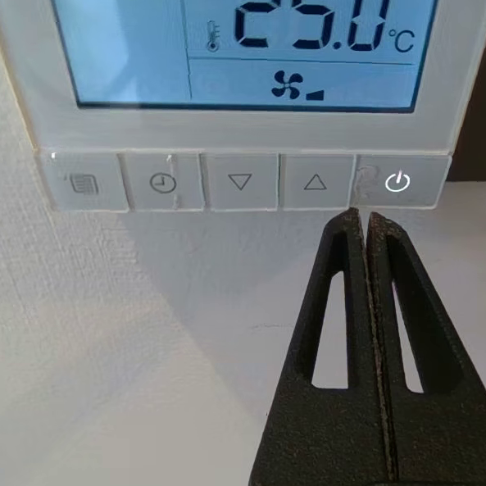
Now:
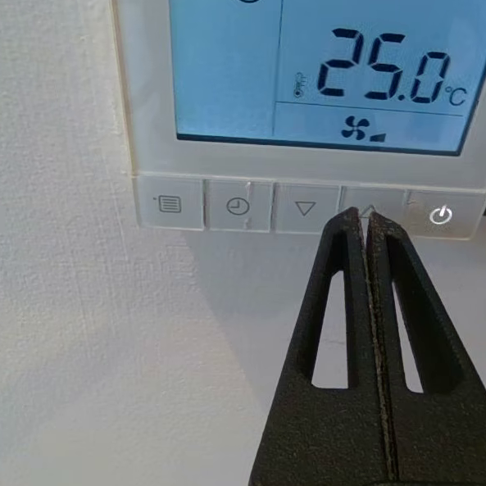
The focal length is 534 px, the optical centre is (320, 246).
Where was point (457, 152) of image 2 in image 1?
[410, 108]
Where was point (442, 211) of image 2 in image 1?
[399, 177]
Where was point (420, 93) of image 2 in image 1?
[358, 38]
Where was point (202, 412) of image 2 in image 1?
[169, 404]
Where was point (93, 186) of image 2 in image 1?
[7, 168]
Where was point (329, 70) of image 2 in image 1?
[247, 15]
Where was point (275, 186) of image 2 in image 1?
[202, 158]
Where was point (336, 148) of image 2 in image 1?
[267, 110]
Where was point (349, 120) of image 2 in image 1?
[279, 76]
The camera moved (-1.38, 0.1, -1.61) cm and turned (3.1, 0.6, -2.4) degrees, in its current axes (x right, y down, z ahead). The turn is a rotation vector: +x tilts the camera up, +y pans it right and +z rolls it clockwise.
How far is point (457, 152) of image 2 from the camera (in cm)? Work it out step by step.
In image 1: (410, 108)
Lens distortion: small
With the camera's turn undone = (410, 108) rotated by (-3.1, -0.6, 2.4) degrees = (408, 142)
Parallax in x = 408 − 457 = -49 px
Pixels from centre = 408 − 320 = 88 px
Depth = (focal length × move right − pixels from centre × move ahead) / parallax = (534 × (-1.38) − 88 × (-1.61)) / (-49) = (-736.92 − (-141.68)) / (-49) = -595.24 / (-49) = 12.1 cm
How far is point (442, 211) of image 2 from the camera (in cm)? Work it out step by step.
In image 1: (399, 177)
Lens distortion: small
With the camera's turn undone = (399, 177) rotated by (-3.1, -0.6, 2.4) degrees = (395, 209)
Parallax in x = 395 − 442 = -47 px
Pixels from centre = 395 − 320 = 75 px
Depth = (focal length × move right − pixels from centre × move ahead) / parallax = (534 × (-1.38) − 75 × (-1.61)) / (-47) = (-736.92 − (-120.75)) / (-47) = -616.17 / (-47) = 13.1 cm
